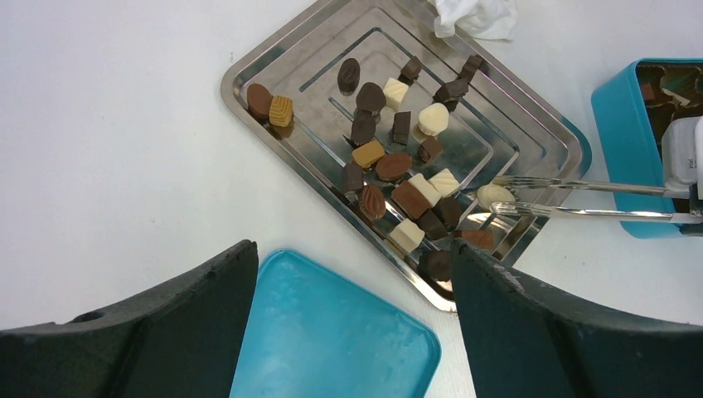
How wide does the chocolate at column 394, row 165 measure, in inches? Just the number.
1.5
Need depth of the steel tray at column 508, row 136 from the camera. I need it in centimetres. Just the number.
39.7
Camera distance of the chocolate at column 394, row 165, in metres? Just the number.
0.357
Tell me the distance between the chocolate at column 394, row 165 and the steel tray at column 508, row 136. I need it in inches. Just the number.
5.6
